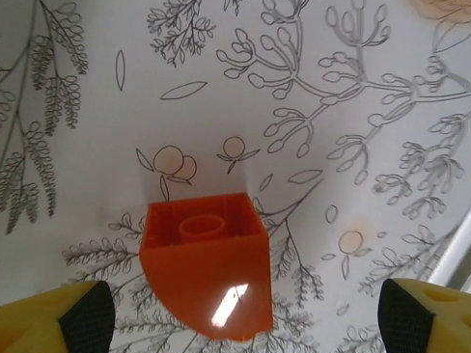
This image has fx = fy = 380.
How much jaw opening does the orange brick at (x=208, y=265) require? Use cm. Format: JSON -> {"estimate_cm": 3.0}
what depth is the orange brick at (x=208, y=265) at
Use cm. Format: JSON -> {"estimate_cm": 9.1}
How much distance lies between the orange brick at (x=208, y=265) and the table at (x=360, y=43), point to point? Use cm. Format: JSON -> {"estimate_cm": 8.0}
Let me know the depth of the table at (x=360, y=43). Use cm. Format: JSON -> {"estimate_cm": 11.5}
